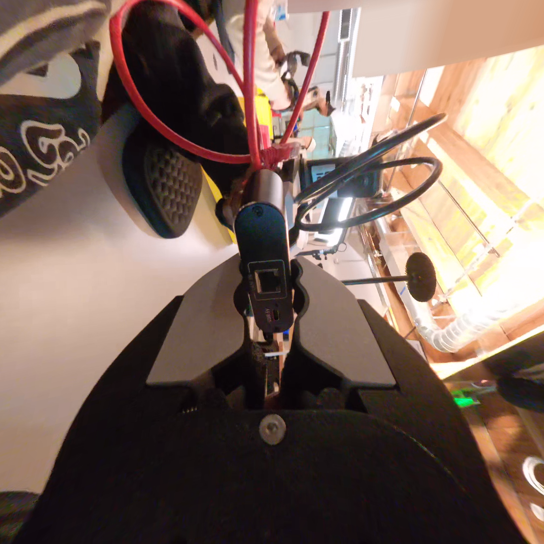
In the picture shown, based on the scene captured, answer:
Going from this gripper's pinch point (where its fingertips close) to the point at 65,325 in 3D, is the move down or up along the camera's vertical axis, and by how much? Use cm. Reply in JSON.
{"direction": "down", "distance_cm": 4.7}

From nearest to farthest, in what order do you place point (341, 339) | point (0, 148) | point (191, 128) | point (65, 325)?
point (341, 339), point (0, 148), point (65, 325), point (191, 128)

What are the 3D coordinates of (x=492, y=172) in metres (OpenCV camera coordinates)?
(2.640, -1.184, 2.728)

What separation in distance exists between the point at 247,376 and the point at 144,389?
1.24 inches

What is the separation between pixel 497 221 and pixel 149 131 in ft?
10.782

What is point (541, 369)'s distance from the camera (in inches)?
83.08

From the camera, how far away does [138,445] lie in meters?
0.047

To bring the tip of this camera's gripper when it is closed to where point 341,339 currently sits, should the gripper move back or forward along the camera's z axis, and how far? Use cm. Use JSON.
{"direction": "back", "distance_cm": 6.8}

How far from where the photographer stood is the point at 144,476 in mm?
43

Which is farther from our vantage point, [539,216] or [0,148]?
[539,216]

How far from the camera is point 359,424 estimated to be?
0.051 m

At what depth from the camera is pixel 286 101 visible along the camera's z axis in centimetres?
94.1

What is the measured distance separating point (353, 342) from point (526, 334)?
2.179m

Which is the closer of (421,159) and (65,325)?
(65,325)

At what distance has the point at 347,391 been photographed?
0.206 feet

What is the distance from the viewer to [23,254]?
143 millimetres

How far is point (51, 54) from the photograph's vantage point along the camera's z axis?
0.318 feet

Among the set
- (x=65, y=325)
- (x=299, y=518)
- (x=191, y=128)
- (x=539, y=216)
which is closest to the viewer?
(x=299, y=518)

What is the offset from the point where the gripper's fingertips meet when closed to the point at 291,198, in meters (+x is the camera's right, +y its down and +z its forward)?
(0.016, -0.052, 0.041)

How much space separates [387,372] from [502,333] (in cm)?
393.7

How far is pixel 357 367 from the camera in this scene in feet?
0.220

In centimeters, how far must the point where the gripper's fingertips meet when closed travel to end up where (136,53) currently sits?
24.3

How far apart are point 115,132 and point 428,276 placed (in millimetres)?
2016

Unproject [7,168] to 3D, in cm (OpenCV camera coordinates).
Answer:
(-14.5, -5.7, 12.5)

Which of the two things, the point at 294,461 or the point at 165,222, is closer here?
the point at 294,461

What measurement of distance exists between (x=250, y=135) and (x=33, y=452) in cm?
23.0

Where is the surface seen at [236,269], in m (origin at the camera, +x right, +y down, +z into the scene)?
(-0.017, -0.001, 0.111)
